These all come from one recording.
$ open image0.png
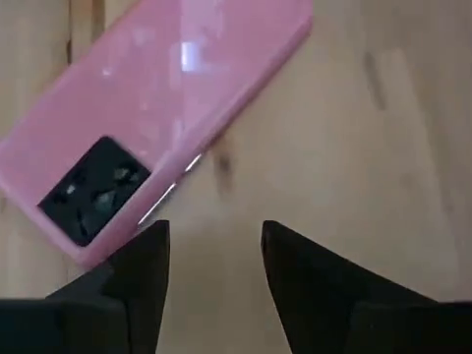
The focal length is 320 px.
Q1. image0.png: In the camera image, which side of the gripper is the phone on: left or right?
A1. Left.

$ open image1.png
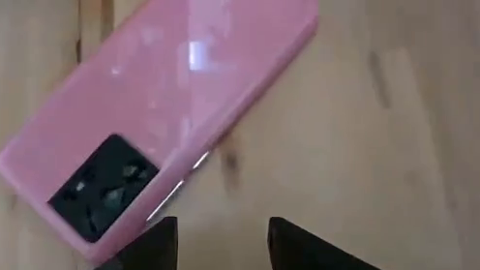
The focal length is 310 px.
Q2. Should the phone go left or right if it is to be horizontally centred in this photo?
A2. Right.

